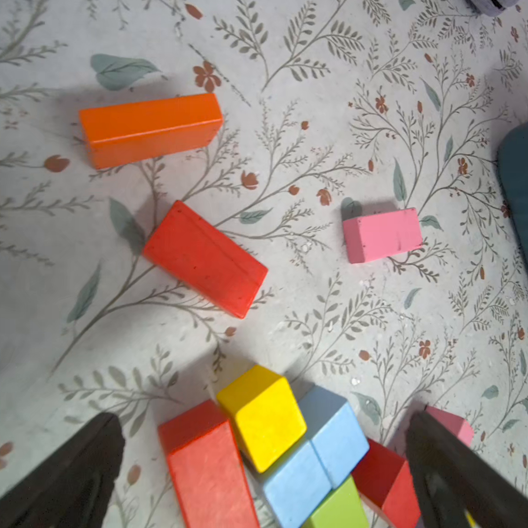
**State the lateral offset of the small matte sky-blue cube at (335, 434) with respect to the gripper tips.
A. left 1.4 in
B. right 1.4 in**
B. right 1.4 in

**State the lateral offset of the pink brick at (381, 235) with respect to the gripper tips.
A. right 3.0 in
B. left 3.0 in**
A. right 3.0 in

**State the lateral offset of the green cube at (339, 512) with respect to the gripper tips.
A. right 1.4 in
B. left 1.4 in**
A. right 1.4 in

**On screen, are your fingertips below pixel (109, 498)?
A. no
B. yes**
A. no

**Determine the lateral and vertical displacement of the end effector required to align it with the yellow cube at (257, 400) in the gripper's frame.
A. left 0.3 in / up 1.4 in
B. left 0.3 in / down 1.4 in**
B. left 0.3 in / down 1.4 in

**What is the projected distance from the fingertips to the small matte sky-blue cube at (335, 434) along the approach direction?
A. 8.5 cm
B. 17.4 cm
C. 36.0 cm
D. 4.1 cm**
D. 4.1 cm

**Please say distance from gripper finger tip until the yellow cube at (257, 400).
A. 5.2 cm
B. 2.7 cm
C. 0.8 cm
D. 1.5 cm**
A. 5.2 cm

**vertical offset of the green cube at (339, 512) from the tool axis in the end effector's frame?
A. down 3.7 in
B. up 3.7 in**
A. down 3.7 in

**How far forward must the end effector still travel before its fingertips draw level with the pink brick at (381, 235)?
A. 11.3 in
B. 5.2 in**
B. 5.2 in

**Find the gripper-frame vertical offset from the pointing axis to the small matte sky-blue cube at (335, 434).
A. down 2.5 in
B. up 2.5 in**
A. down 2.5 in

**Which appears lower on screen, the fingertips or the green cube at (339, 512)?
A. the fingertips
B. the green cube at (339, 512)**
B. the green cube at (339, 512)

